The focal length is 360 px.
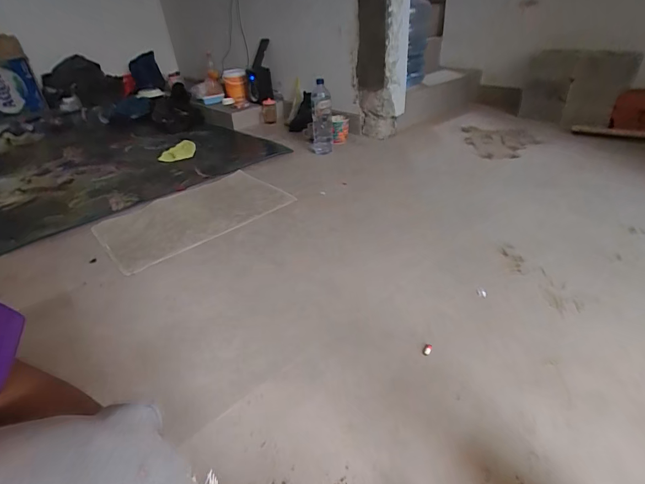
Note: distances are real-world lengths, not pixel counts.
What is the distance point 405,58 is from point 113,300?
154.2 cm

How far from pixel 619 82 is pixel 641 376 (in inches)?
61.12

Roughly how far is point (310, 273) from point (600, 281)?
2.147 feet

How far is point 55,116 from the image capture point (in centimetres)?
228.3

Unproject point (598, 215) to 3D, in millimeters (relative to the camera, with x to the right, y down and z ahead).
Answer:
(787, -76, 1034)

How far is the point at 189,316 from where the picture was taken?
82.6cm

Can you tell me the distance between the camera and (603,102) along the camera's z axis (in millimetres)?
1634

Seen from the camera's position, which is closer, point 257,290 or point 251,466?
point 251,466

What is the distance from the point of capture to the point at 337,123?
5.339ft

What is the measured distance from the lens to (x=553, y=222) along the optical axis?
1015 mm

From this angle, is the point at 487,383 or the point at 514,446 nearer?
the point at 514,446

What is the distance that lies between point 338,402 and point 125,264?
740 mm

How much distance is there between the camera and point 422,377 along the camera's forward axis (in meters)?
0.642

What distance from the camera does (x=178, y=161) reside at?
169.4cm

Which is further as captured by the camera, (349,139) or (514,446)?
(349,139)

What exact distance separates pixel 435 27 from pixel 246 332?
2.151 metres

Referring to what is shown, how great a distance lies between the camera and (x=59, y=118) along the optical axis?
7.423 ft

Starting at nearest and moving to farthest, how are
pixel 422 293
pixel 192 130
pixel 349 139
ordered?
pixel 422 293
pixel 349 139
pixel 192 130

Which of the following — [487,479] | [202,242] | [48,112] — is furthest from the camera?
[48,112]

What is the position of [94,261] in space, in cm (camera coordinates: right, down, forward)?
(-64.7, 5.6, 103.1)

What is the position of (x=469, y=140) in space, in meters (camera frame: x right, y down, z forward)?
(0.660, -0.454, 1.632)

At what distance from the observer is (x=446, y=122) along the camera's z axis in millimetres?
1837

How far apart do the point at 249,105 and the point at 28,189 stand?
1154 mm
